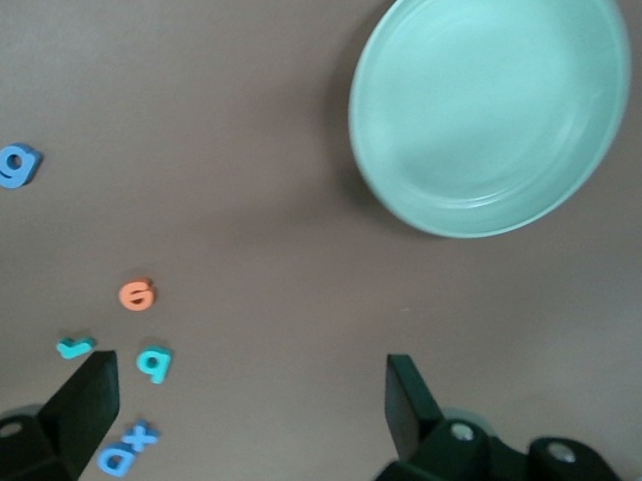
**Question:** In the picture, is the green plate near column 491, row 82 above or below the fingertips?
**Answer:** above

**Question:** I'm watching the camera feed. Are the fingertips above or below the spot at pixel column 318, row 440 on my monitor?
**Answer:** above

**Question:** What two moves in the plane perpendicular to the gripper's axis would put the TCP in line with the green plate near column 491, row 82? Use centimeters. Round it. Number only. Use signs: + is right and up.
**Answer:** (16, 12)

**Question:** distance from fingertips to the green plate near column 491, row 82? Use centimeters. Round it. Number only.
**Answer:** 28

